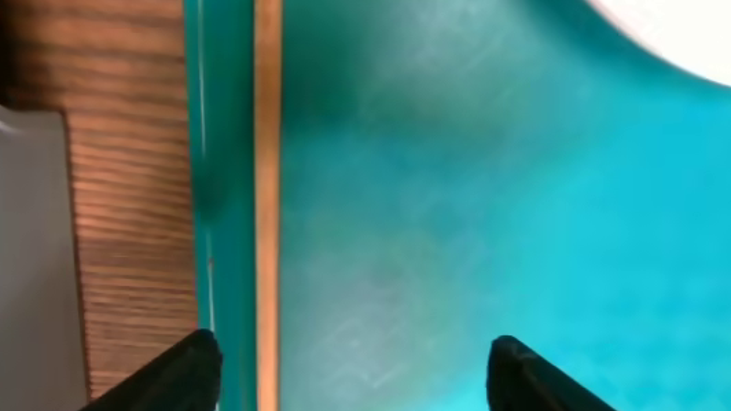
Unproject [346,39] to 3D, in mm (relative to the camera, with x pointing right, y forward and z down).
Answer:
(-5, 121, -45)

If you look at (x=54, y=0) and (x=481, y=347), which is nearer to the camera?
(x=54, y=0)

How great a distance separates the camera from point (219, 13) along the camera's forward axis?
0.386 ft

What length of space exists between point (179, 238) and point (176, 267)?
0.010 meters

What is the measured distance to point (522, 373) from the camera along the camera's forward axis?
79 millimetres

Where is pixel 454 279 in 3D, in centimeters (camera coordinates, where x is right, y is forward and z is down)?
(2.9, 14.6, 2.4)

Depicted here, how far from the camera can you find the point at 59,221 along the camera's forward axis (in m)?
0.129

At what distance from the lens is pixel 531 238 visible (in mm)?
143

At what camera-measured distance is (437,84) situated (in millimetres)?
126

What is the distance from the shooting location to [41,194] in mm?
120

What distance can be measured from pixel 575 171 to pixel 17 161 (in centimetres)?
15.5

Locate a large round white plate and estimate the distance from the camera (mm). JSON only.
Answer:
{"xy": [698, 3], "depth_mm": 117}

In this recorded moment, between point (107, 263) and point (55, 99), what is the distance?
52 mm

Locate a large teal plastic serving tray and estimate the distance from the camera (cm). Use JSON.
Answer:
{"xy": [492, 223], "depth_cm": 14.1}

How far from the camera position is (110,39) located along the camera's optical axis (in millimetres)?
120

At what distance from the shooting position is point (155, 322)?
0.148m

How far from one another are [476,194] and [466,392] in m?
0.073

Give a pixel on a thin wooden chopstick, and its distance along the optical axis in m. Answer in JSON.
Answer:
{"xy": [267, 154], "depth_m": 0.130}

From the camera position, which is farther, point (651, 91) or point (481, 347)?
point (481, 347)

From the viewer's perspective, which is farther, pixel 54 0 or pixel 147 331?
pixel 147 331
